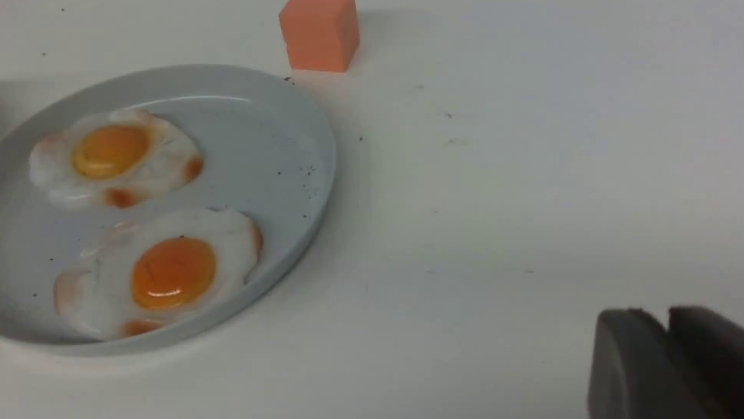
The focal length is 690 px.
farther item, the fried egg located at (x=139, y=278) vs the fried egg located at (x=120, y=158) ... the fried egg located at (x=120, y=158)
